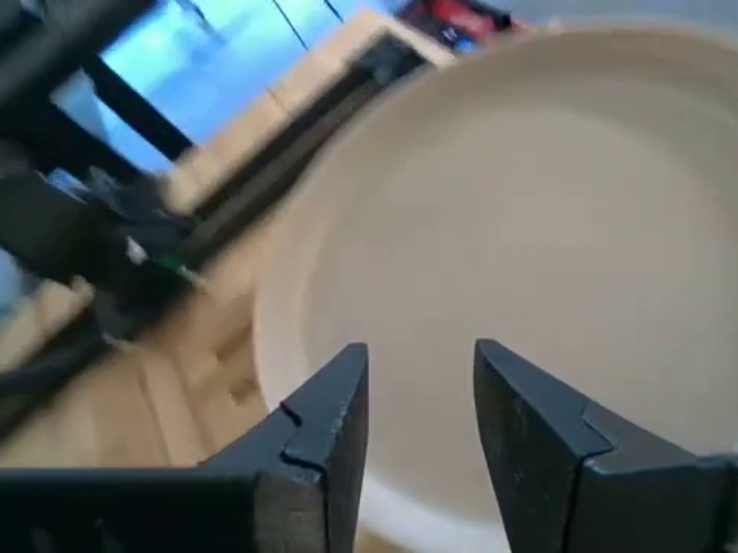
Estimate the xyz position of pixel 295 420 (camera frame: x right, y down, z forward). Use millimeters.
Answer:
(-10, 20, 69)

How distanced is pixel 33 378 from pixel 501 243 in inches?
21.23

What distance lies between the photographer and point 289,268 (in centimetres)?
21.3

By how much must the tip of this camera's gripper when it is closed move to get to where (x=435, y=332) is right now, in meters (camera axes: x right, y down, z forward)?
(0.014, 0.003, 0.081)

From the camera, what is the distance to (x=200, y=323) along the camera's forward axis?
0.506 m

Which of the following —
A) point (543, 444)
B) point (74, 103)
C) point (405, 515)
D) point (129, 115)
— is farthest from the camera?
point (129, 115)

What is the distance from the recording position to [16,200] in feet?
1.373

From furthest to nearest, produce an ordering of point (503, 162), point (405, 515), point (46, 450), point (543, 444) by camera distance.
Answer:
1. point (46, 450)
2. point (503, 162)
3. point (405, 515)
4. point (543, 444)

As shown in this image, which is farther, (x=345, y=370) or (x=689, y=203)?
(x=689, y=203)

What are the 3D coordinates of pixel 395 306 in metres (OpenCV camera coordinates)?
(0.011, 0.012, 0.203)

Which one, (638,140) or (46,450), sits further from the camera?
(46,450)

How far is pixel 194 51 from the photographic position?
2.620m

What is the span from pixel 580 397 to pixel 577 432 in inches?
0.49

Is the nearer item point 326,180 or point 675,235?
point 675,235

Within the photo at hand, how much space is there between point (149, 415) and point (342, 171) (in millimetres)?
374

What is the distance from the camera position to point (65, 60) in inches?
25.91

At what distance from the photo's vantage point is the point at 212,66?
249.7 cm

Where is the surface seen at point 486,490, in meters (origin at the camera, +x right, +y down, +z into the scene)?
(0.036, 0.066, 0.153)

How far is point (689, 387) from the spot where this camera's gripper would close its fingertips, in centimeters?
9.1

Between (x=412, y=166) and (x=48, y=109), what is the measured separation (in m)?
0.684

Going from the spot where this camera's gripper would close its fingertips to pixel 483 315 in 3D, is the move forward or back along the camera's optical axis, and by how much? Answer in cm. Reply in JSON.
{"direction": "forward", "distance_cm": 7.6}

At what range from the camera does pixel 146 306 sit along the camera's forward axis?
1.719ft

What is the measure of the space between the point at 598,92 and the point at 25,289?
74.8 cm

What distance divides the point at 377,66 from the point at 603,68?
0.382 metres

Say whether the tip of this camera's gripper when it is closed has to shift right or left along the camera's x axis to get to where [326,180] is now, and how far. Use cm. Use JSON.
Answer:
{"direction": "left", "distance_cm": 3.0}

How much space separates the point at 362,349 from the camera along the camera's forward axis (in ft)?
0.320

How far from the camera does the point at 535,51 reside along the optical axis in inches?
7.77
